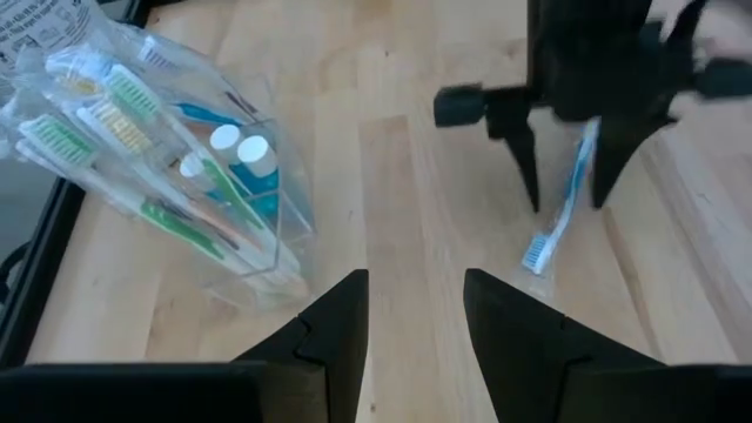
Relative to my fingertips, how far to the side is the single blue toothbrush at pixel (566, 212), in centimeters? right 13.6
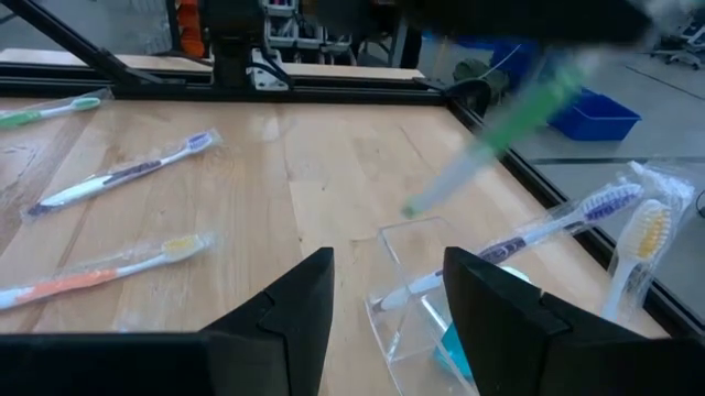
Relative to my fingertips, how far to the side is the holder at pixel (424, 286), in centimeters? right 3.8
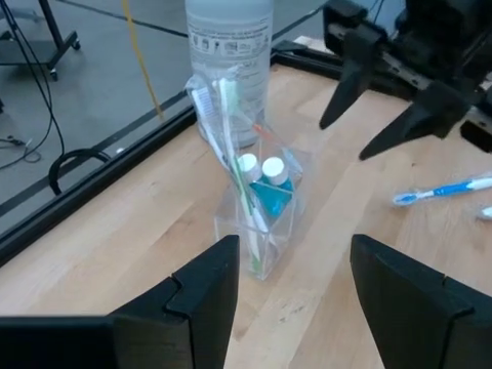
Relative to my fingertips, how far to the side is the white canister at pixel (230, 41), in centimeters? left 4.9
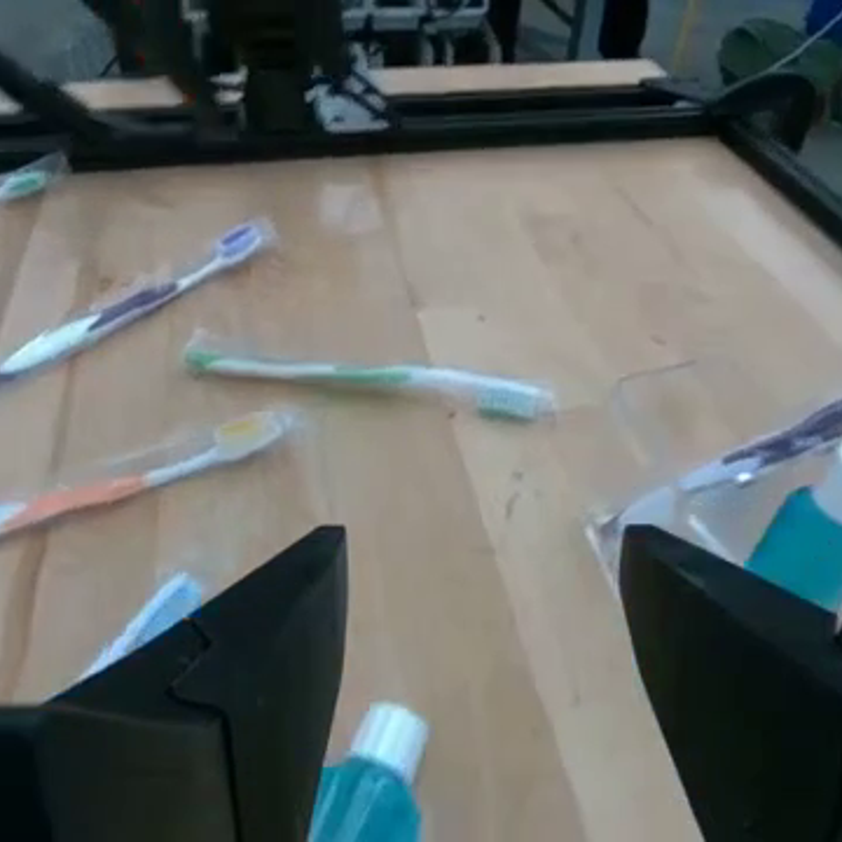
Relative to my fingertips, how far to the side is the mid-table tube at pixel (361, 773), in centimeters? left 2.6
